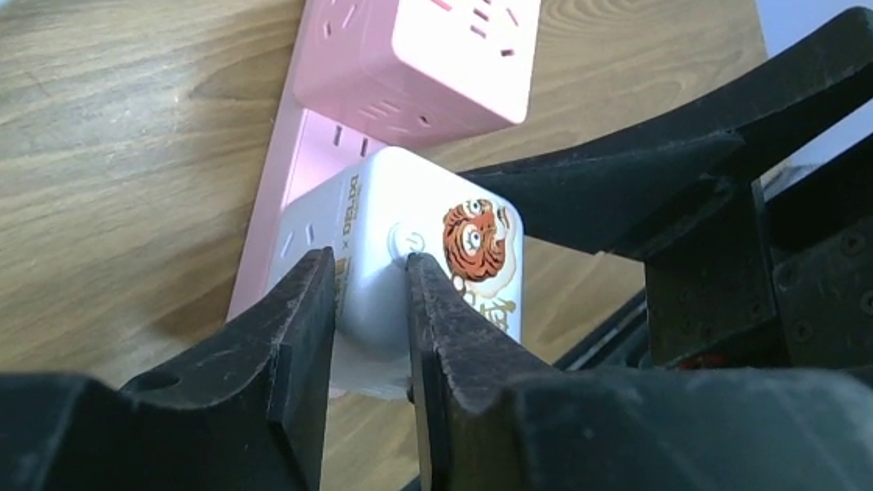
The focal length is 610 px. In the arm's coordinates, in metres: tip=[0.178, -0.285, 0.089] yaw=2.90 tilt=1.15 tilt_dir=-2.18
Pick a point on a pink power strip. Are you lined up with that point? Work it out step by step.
Pink power strip: at (311, 147)
Going straight down, the gripper lands at: (373, 265)
Error right in the image ≈ 0.021 m (measured parallel to the ground, though from here the point appears left of the landing spot)
Error up in the image ≈ 0.043 m
Image right, in the arm's axes = (cos(yaw), sin(yaw)) = (cos(2.90), sin(2.90)) = (-0.971, 0.239)
Image up, in the arm's axes = (-sin(yaw), cos(yaw)) = (-0.239, -0.971)
Move = error right * image right + error up * image up = 0.021 * (-0.971, 0.239) + 0.043 * (-0.239, -0.971) = (-0.031, -0.037) m
Target = tip + move = (0.178, -0.285) + (-0.031, -0.037) = (0.147, -0.322) m
Length of the move = sqrt((-0.031)^2 + (-0.037)^2) = 0.048 m
Lined up (within 0.02 m)? 0.048 >= 0.02, so no
